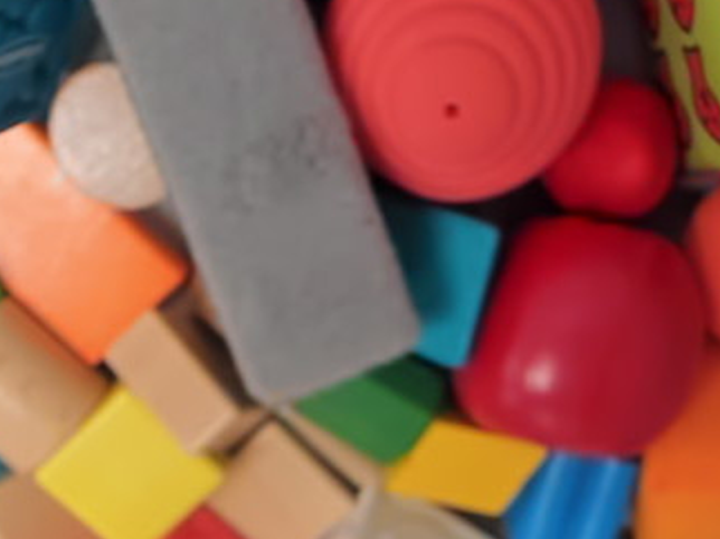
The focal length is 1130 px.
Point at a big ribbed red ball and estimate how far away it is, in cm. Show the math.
Pixel: (463, 48)
Edge pixels: (343, 95), (594, 1)
Size in the image = √((594 - 343)² + (95 - 1)²) = 268 px
Real size ≈ 7.2 cm
Depth = focal length × real size / size in the image = 1130 × 7.2 / 268 = 30.4 cm
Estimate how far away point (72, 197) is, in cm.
35.7
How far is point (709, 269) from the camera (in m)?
0.351
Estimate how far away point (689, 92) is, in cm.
33.0
